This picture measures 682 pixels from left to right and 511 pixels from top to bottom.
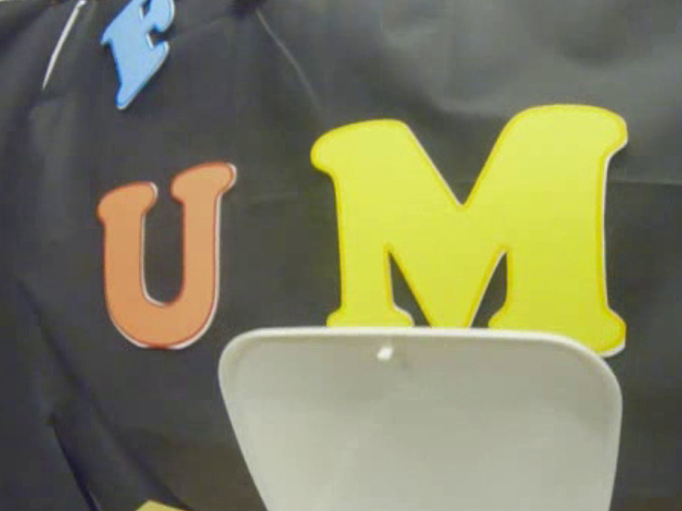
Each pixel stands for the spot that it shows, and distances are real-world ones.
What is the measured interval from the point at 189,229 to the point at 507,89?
47.6cm

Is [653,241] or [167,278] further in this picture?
[167,278]

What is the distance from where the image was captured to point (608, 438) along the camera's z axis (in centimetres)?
16.1

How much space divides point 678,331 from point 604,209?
0.160 m

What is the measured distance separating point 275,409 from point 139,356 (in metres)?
0.630

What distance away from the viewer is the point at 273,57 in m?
0.657

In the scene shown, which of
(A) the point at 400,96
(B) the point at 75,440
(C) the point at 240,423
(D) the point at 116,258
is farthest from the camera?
(B) the point at 75,440

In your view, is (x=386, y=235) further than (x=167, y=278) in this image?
No

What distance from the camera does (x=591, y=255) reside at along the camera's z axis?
17.35 inches

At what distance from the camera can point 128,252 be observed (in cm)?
77.5

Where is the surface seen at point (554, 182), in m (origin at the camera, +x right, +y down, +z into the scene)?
(0.209, -0.094, 0.461)

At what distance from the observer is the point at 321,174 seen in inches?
23.56

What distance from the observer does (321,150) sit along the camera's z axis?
1.956ft

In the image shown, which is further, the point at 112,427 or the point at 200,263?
the point at 112,427

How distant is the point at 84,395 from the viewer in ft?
2.774

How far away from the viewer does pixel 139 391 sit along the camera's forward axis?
766mm

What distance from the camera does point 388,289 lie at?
21.63 inches

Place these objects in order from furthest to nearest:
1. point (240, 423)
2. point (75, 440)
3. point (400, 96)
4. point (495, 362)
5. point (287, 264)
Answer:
1. point (75, 440)
2. point (287, 264)
3. point (400, 96)
4. point (240, 423)
5. point (495, 362)

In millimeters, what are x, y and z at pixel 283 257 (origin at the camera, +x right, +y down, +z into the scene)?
(-74, 0, 622)

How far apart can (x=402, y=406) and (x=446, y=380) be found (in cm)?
2.6

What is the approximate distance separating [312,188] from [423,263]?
0.598ft

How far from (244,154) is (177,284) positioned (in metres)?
0.234

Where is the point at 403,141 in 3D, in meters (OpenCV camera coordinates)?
(0.063, -0.150, 0.544)
